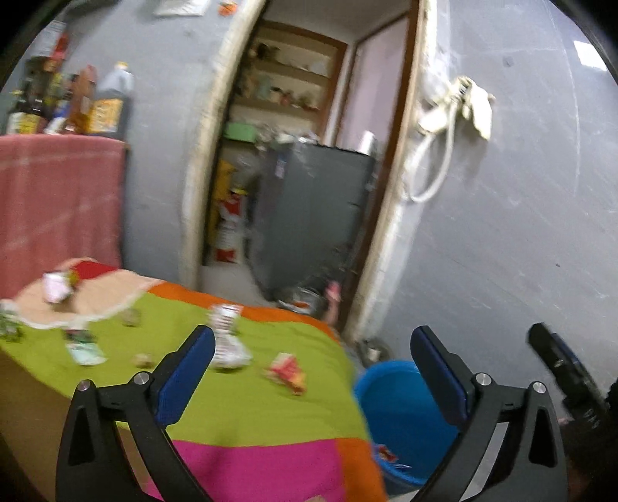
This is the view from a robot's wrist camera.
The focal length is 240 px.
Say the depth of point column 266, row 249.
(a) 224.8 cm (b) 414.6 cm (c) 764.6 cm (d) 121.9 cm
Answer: d
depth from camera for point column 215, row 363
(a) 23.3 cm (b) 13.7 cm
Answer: a
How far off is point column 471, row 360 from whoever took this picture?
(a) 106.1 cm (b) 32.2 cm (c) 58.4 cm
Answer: c
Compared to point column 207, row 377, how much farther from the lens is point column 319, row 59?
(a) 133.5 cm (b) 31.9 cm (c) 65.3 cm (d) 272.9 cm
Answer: a
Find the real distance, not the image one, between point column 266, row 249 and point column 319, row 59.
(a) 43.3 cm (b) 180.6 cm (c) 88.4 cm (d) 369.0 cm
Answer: b
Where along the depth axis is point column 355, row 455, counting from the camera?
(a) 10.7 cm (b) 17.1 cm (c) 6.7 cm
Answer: b
